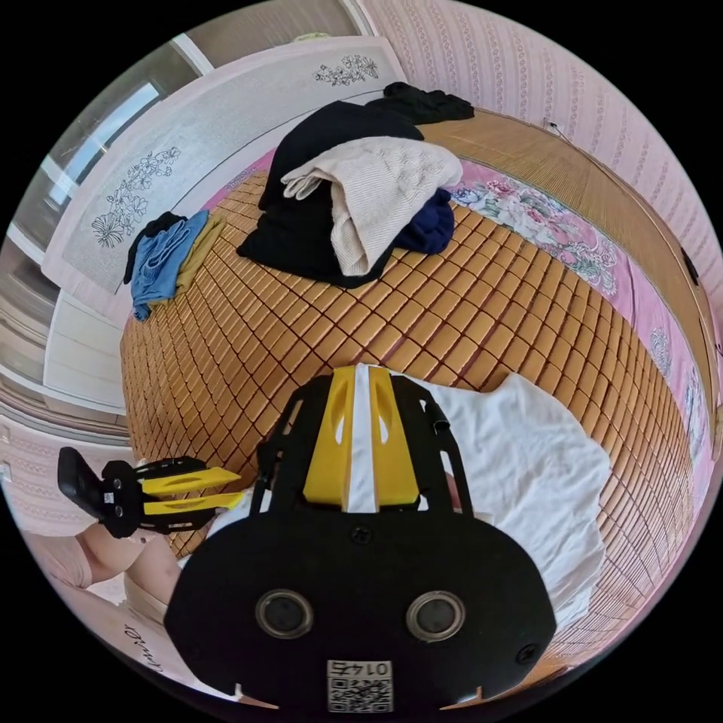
**Question:** Depth of point 260,407 from the viewer?
**Answer:** 8.8 inches

**Question:** Would point 529,403 be farther from the viewpoint than point 327,459?
**Answer:** Yep

**Question:** depth of point 323,533
**Answer:** 1.7 inches

**Question:** Which of these is closer to the viewer: point 184,380 or point 550,388?
**Answer:** Point 550,388

**Question:** How far does point 347,196 lie from the point of view of this shot?
**Answer:** 6.5 inches

